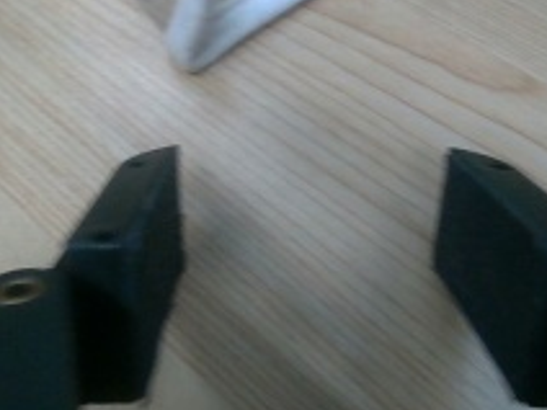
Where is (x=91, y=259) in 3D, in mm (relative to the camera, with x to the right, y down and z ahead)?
(-21, 6, 65)

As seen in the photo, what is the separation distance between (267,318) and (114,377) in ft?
0.128

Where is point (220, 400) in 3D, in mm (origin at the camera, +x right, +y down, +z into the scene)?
(-9, 34, 99)

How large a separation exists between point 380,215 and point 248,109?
0.121ft

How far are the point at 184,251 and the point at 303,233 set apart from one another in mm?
24

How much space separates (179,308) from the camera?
10.5 cm

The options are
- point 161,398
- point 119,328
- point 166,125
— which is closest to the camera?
point 119,328

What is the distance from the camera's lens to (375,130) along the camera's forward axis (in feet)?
0.400

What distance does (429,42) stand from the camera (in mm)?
132

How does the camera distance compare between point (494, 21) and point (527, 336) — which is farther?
point (494, 21)

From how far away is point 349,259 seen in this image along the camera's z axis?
0.360 feet

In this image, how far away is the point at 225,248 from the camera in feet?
0.362

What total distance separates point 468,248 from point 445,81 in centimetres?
5.6

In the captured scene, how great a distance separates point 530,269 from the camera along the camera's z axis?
7.0cm

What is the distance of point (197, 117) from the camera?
123 mm

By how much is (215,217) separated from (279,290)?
0.019 metres

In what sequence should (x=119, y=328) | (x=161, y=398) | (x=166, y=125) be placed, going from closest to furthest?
(x=119, y=328) < (x=161, y=398) < (x=166, y=125)

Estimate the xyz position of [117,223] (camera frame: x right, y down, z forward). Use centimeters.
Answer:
(-1.9, 0.2, 6.9)

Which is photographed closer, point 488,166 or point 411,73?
point 488,166

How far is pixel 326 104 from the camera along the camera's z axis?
0.408ft

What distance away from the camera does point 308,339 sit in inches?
4.07

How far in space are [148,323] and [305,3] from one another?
9.5 centimetres
